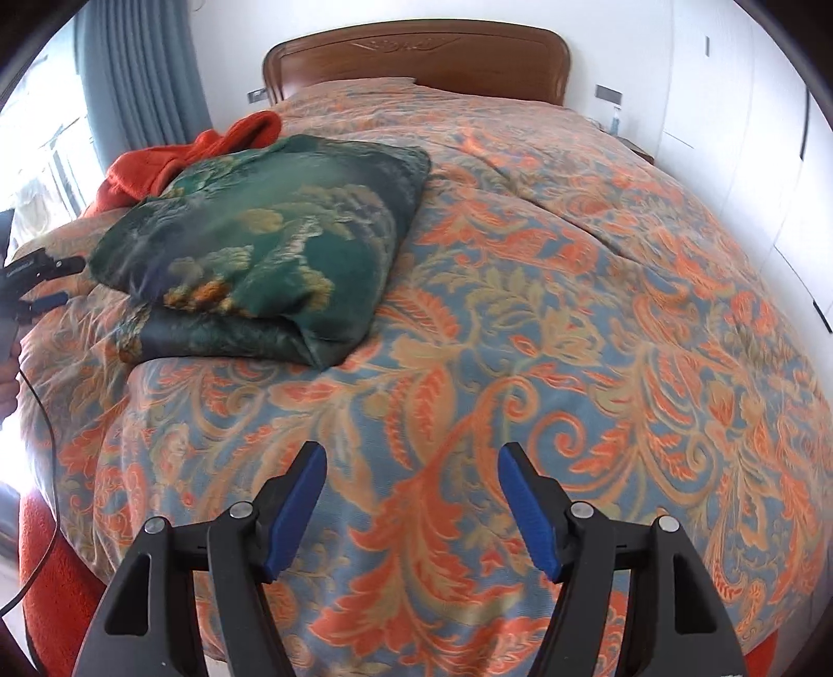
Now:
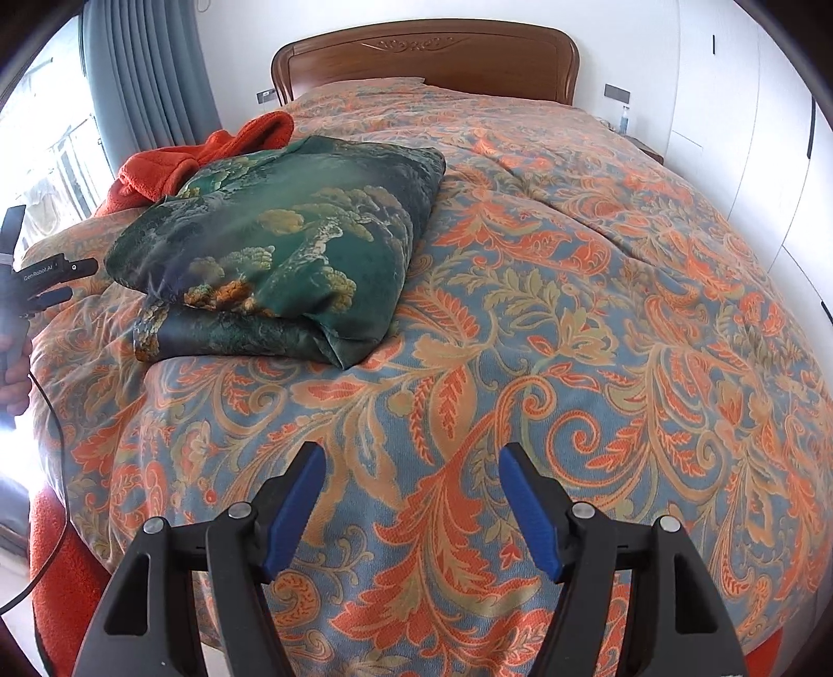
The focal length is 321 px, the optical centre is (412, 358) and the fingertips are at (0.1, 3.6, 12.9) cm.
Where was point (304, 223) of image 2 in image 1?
[282, 222]
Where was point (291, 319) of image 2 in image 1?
[269, 319]
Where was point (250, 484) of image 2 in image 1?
[227, 486]
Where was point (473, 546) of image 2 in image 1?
[453, 552]
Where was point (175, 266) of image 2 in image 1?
[156, 267]
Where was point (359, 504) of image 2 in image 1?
[335, 508]
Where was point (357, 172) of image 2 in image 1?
[339, 170]
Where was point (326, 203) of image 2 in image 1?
[305, 202]
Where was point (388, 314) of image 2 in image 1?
[367, 314]
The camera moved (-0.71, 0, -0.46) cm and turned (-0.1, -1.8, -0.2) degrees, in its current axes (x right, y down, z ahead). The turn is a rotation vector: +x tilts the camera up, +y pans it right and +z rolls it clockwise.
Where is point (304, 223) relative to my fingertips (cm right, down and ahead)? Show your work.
Same point in image 1: (282, 222)
Lens distortion: too large to triangulate
Depth: about 20.7 cm
Right of the camera: about -7.8 cm
Down from the camera: about -9.7 cm
From the fingertips = (right, down, depth) - fingertips = (-7.8, -9.7, 20.7) - (0.1, 3.6, 12.9) = (-7.9, -13.3, 7.8) cm
If I closed now, would that point be between the fingertips? no
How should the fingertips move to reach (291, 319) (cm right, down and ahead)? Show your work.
Same point in image 1: (269, 319)
Lens distortion: too large to triangulate
Depth: about 20.9 cm
Right of the camera: about -8.4 cm
Down from the camera: about -2.7 cm
From the fingertips = (right, down, depth) - fingertips = (-8.4, -2.7, 20.9) - (0.1, 3.6, 12.9) = (-8.5, -6.3, 8.0) cm
If I closed now, would that point be between the fingertips? no
